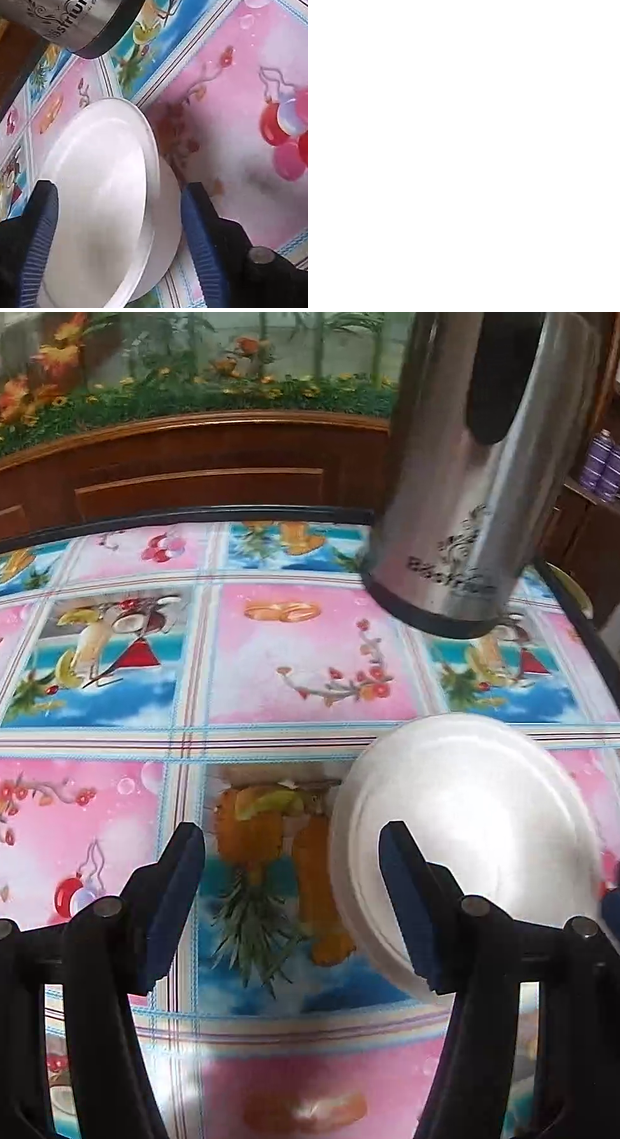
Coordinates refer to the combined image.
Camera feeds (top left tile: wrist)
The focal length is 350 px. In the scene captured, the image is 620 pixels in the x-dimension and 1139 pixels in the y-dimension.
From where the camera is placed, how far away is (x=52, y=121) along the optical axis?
0.358 metres

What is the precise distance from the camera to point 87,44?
29.9cm

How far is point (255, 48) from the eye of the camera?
17.5 cm

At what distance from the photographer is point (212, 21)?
0.683 feet

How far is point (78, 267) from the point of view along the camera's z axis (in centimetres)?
20.5

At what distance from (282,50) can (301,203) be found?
0.077m

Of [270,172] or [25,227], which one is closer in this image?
[25,227]

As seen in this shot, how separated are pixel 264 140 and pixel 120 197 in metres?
0.094

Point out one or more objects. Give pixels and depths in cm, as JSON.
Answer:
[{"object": "bowl", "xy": [166, 231], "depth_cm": 15.6}, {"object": "plate", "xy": [101, 209], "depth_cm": 21.7}]

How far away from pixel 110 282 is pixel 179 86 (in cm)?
12.6

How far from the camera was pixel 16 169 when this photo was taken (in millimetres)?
405

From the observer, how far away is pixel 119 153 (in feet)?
0.685

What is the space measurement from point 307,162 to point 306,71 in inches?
1.70

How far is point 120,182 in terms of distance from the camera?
0.696 ft

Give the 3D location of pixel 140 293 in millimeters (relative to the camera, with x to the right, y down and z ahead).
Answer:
(-5, 67, 158)

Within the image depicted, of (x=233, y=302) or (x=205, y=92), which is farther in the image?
(x=205, y=92)

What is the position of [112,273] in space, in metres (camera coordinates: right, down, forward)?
(-0.023, 0.070, 0.192)

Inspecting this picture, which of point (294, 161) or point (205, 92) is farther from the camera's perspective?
point (205, 92)
